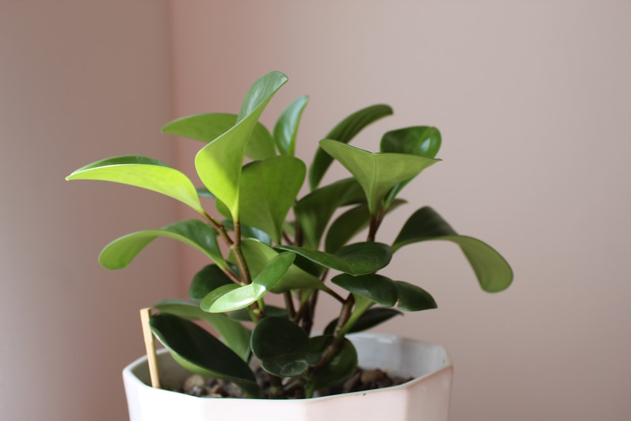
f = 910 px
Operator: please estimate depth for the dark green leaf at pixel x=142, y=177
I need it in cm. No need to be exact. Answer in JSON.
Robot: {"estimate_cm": 43}
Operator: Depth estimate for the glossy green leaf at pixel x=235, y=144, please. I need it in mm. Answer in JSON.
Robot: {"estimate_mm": 417}
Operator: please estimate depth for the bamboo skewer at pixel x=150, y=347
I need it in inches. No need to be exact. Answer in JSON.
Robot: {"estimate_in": 19}
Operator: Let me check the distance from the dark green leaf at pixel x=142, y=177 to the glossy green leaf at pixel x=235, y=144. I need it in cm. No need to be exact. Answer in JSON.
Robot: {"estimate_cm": 5}
